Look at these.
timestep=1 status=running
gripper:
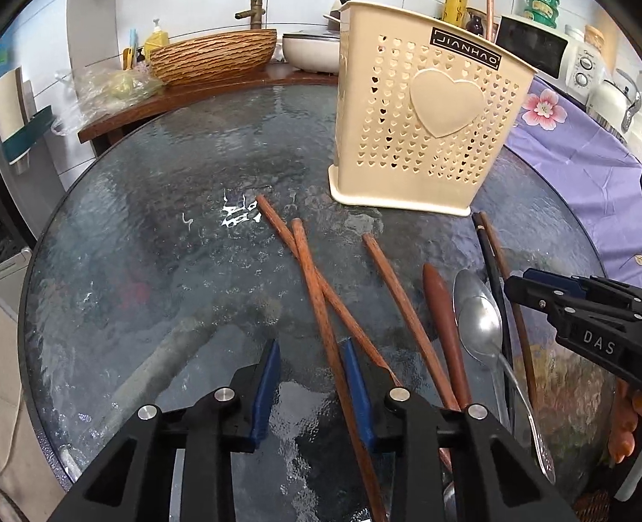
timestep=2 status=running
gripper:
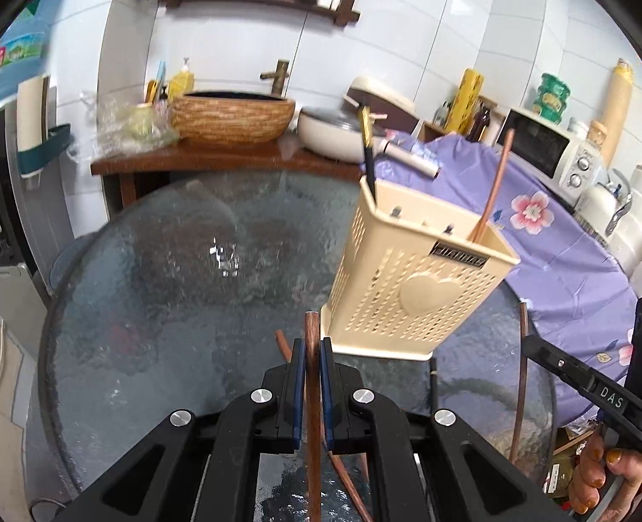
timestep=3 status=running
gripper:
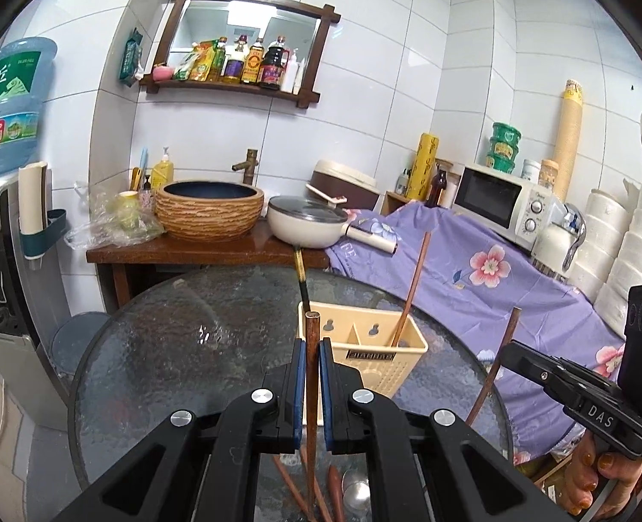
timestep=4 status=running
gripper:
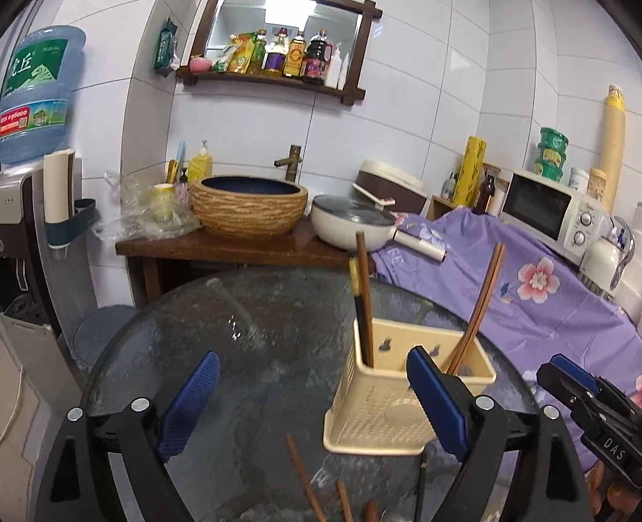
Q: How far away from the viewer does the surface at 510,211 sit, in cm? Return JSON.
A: {"value_cm": 88.0}
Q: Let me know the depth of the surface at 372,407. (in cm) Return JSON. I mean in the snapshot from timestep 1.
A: {"value_cm": 7.1}
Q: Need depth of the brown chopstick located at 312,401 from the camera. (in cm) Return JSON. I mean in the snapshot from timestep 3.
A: {"value_cm": 12.6}
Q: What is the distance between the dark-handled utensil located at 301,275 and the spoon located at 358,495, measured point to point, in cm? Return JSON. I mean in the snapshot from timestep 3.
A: {"value_cm": 26.5}
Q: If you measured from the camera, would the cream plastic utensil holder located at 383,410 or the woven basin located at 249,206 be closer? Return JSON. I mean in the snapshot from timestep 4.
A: {"value": "cream plastic utensil holder"}
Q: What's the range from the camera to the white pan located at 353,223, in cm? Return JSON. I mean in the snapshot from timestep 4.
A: {"value_cm": 75.1}
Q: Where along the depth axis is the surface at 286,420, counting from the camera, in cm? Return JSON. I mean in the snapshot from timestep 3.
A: {"value_cm": 7.1}
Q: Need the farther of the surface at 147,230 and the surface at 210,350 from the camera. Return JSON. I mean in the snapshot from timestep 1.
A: {"value": "surface at 147,230"}
